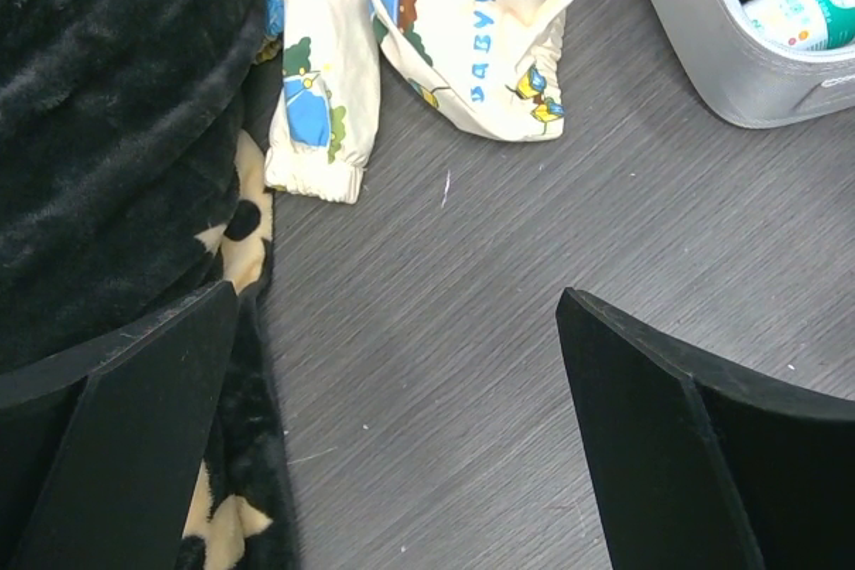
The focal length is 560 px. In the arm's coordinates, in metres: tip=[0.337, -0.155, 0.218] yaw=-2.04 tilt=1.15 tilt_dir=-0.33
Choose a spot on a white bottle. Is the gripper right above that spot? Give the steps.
White bottle: pixel (806, 14)
Spot straight below the gripper: (498, 340)
Gap right in the picture ~ 0.166 m
Gap up in the picture ~ 0.153 m
Picture right, in the arm's axes = (cos(yaw), sin(yaw)) = (cos(-2.04), sin(-2.04)) = (-0.452, -0.892)
Picture up, in the arm's axes = (-sin(yaw), cos(yaw)) = (0.892, -0.452)
Move = gap right * picture right + gap up * picture up = 0.166 * (-0.452, -0.892) + 0.153 * (0.892, -0.452) = (0.061, -0.217) m
Target = tip + move = (0.337, -0.155) + (0.061, -0.217) = (0.398, -0.372) m
Distance to move = sqrt(0.061**2 + (-0.217)**2) = 0.225 m
Lined up (within 0.02 m)? 0.225 >= 0.02, so no
